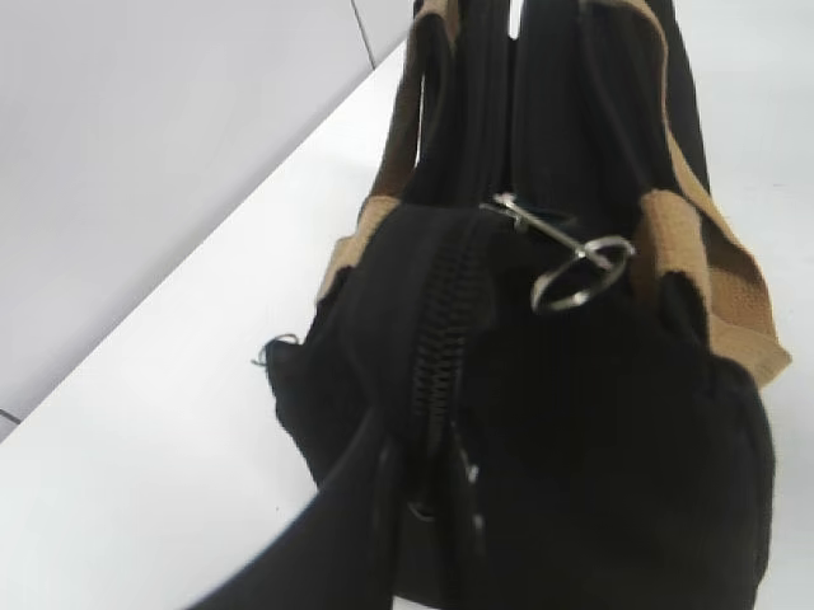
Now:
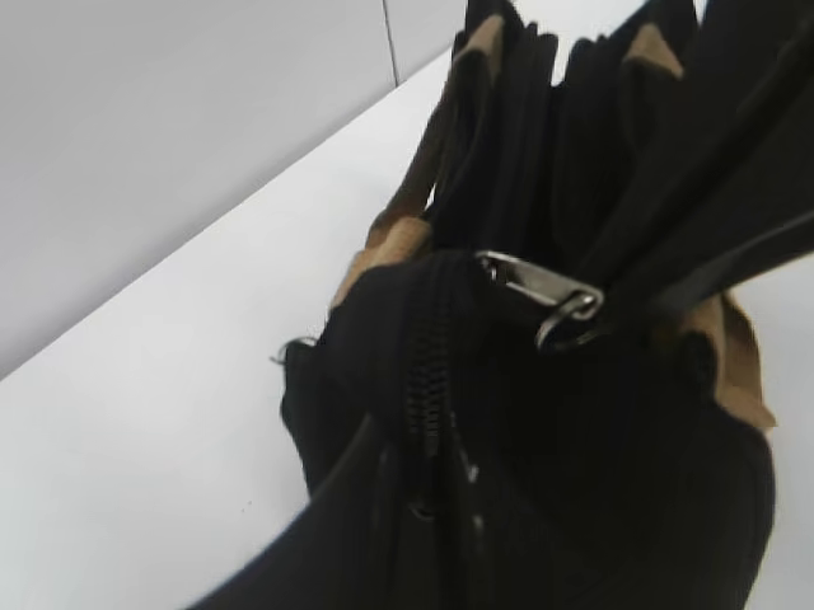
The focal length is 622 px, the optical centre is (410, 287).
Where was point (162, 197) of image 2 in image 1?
[140, 206]
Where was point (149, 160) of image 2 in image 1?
[121, 169]
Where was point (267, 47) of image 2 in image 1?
[229, 39]
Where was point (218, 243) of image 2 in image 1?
[202, 247]
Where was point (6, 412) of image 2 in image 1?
[6, 442]
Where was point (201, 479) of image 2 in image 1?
[208, 489]
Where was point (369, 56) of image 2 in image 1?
[337, 37]
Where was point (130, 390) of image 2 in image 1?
[128, 406]
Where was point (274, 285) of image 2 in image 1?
[263, 283]
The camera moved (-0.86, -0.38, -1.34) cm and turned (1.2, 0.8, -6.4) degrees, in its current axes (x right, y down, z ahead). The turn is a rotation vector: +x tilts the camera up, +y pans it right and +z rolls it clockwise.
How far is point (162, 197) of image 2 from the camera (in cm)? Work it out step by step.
Match in image 1: (140, 206)
Lens distortion: small
Without the rotation = (140, 206) rotated by (-1.2, -0.8, 6.4) degrees = (141, 189)
Shift in x = 141 - 162 = -21 px
Pixels from centre = 141 - 410 = -269 px
Depth = (focal length * move right - pixels from centre * move ahead) / shift = (622 * (-0.86) - (-269) * (-1.34)) / (-21) = (-534.92 - 360.46) / (-21) = -895.38 / (-21) = 42.6 cm
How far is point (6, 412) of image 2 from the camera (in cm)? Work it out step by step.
Match in image 1: (6, 442)
Lens distortion: small
Without the rotation = (6, 442) rotated by (-1.2, -0.8, 6.4) degrees = (-24, 410)
Shift in x = -24 - 6 = -30 px
Pixels from centre = -24 - 410 = -434 px
Depth = (focal length * move right - pixels from centre * move ahead) / shift = (622 * (-0.86) - (-434) * (-1.34)) / (-30) = (-534.92 - 581.56) / (-30) = -1116.48 / (-30) = 37.2 cm
